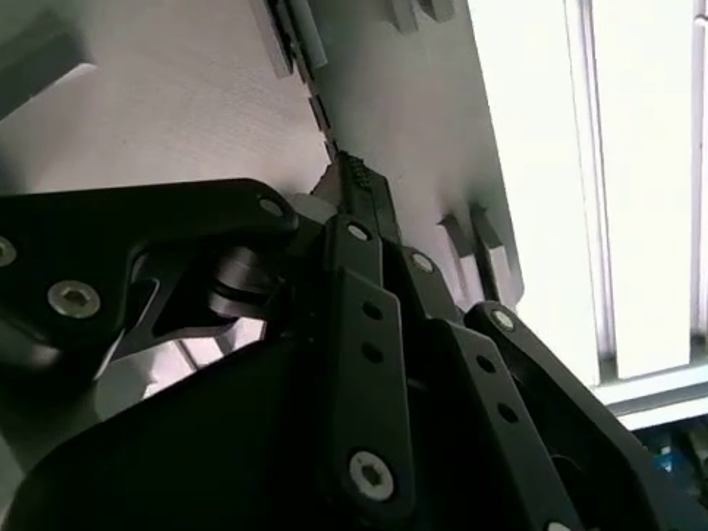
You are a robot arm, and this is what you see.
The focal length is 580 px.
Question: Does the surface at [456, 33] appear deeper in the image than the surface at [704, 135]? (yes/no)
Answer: No

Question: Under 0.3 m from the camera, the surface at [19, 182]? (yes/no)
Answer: Yes

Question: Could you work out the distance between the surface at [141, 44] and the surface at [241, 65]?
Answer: Approximately 0.031 m

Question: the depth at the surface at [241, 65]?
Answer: Approximately 0.176 m

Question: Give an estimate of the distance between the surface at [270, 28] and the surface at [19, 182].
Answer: Approximately 0.108 m

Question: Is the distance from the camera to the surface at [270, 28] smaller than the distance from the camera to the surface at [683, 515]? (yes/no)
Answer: No

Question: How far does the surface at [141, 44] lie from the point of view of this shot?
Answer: Approximately 0.169 m

